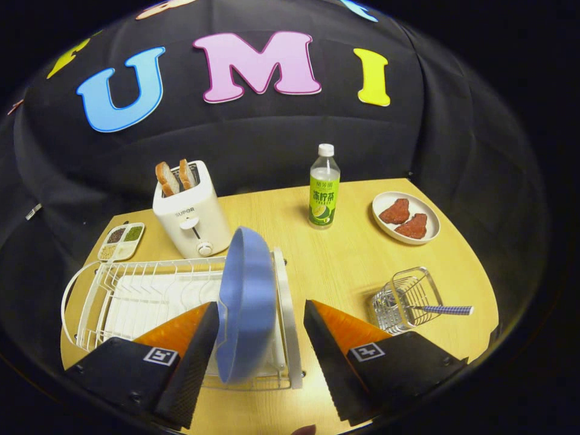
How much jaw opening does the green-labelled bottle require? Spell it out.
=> Six centimetres.
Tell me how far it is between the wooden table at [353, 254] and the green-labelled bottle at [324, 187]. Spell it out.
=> Seventeen centimetres.
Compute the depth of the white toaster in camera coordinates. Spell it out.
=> Thirty-two centimetres.
